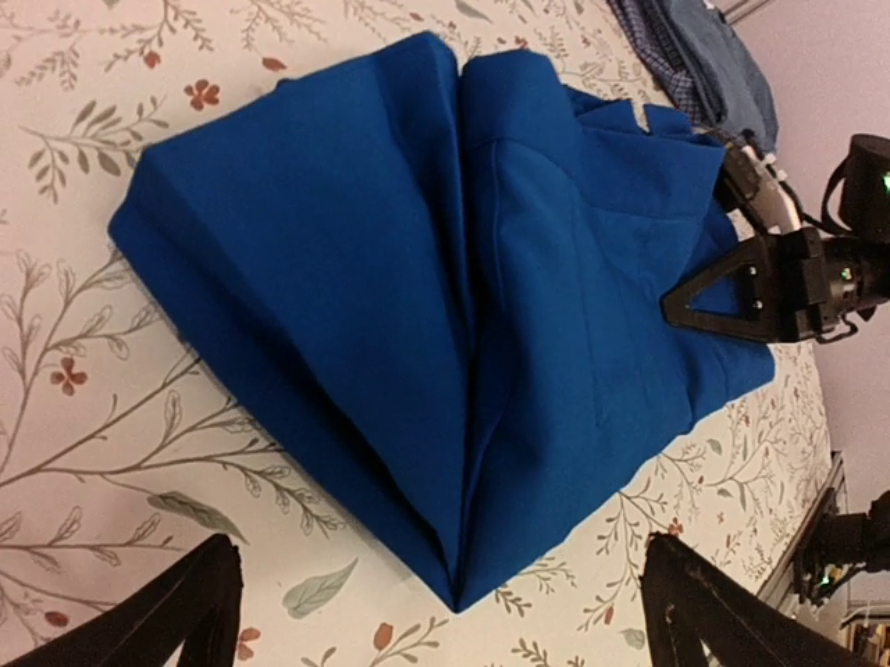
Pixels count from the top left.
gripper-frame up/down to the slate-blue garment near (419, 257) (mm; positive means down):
-41
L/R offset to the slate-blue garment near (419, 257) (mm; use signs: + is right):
-8
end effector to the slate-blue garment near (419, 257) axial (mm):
87
